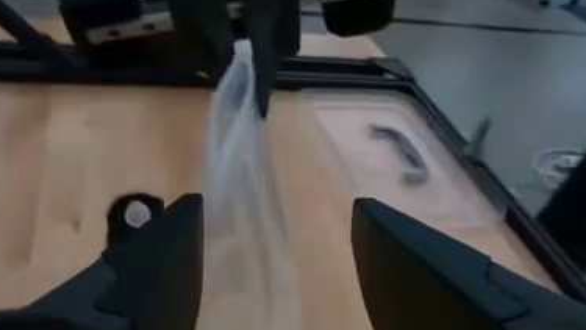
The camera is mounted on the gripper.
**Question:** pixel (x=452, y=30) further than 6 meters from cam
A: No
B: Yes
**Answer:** A

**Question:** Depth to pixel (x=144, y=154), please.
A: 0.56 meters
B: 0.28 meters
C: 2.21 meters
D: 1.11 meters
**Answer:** A

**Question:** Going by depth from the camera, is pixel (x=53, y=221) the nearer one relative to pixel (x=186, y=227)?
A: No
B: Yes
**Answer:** A

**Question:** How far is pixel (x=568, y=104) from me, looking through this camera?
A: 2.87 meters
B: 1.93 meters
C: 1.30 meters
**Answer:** A

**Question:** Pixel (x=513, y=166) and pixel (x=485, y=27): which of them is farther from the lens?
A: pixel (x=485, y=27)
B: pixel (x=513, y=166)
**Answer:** A

